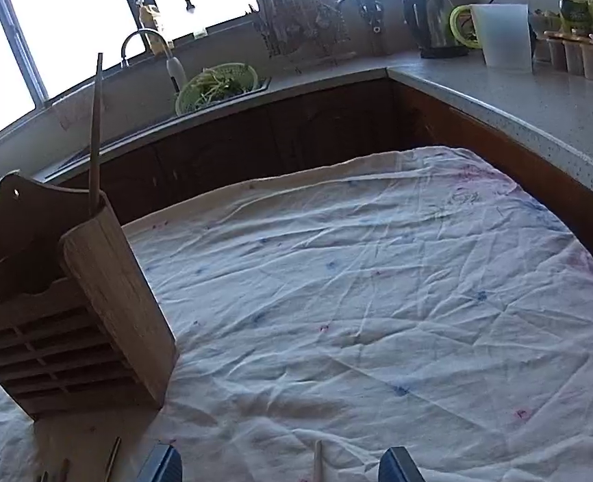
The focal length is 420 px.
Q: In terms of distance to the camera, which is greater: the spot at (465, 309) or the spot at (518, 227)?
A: the spot at (518, 227)
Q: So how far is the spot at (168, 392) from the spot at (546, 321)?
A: 26.9 cm
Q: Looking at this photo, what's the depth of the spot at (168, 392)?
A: 28.0 cm
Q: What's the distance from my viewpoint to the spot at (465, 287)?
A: 29.4 cm
